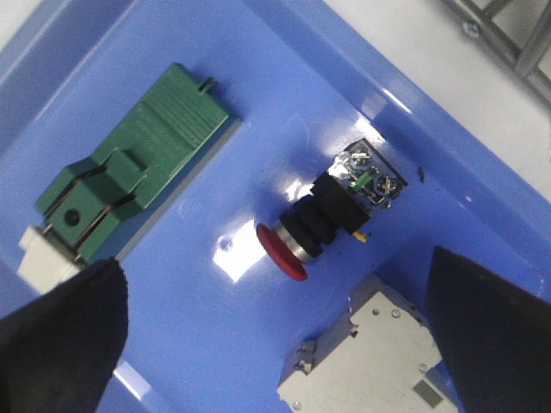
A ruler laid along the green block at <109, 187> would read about 11 centimetres.
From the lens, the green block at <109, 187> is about 22 centimetres away.
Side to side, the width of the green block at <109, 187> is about 4 centimetres.
